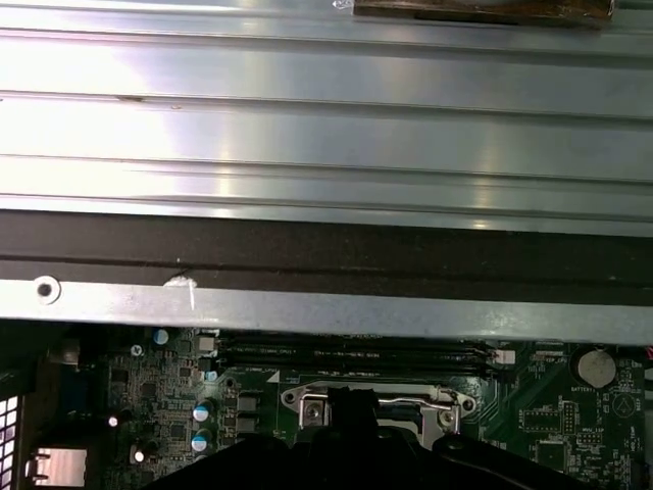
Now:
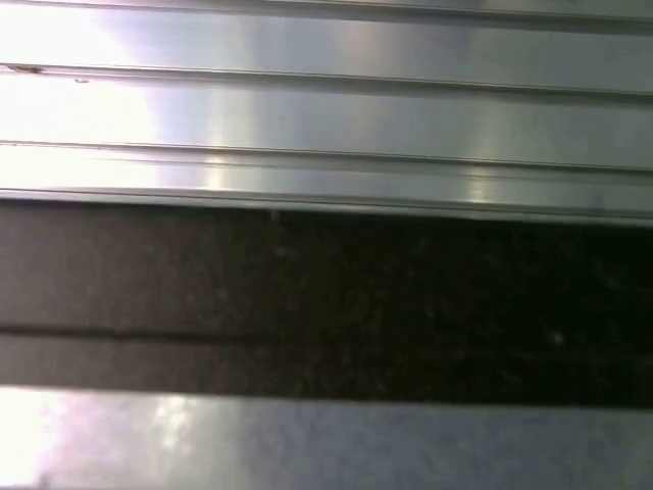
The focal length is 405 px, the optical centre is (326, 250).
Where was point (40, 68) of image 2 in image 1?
[141, 98]
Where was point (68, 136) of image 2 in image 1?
[166, 154]
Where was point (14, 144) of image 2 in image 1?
[119, 161]
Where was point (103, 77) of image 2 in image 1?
[196, 105]
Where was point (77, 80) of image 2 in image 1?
[172, 106]
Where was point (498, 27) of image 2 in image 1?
[524, 63]
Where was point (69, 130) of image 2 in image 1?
[167, 149]
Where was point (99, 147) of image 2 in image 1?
[190, 163]
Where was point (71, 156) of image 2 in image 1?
[166, 171]
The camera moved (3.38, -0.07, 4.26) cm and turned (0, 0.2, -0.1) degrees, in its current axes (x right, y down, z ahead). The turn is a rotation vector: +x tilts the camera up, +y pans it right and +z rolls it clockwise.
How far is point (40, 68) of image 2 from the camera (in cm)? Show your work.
Same point in image 1: (141, 98)
Lens distortion: small
With the camera's turn undone = (141, 98) rotated by (0, -0.2, 0.1) degrees = (140, 97)
Shift in x = 140 − 40 = 100 px
Pixels from centre = 140 − 326 = -186 px
Depth = (focal length × move right − pixels from centre × move ahead) ÷ shift = (405 × 3.38 − (-186) × 4.26) ÷ 100 = (1368.9 − (-792.36)) ÷ 100 = 2161.26 ÷ 100 = 21.6 cm
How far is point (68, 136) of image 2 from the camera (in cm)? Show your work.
Same point in image 1: (166, 154)
Lens distortion: small
With the camera's turn undone = (166, 154) rotated by (0, -0.2, 0.1) degrees = (165, 154)
Shift in x = 165 − 68 = 97 px
Pixels from centre = 165 − 326 = -161 px
Depth = (focal length × move right − pixels from centre × move ahead) ÷ shift = (405 × 3.38 − (-161) × 4.26) ÷ 97 = (1368.9 − (-685.86)) ÷ 97 = 2054.76 ÷ 97 = 21.2 cm
